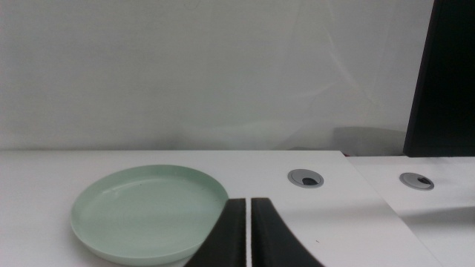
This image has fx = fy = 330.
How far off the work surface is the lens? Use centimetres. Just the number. 27.0
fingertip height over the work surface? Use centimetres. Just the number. 19.5
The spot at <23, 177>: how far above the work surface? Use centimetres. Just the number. 0.0
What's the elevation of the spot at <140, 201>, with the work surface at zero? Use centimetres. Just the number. 0.0
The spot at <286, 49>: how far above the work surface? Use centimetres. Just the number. 18.7
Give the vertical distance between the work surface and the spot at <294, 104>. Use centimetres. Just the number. 8.6
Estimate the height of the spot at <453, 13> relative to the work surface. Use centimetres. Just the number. 27.1
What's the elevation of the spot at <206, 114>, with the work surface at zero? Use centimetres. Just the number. 6.5
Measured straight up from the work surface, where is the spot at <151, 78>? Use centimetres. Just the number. 12.5
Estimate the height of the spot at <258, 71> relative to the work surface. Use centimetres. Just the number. 14.7
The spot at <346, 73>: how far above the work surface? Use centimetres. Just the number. 15.0
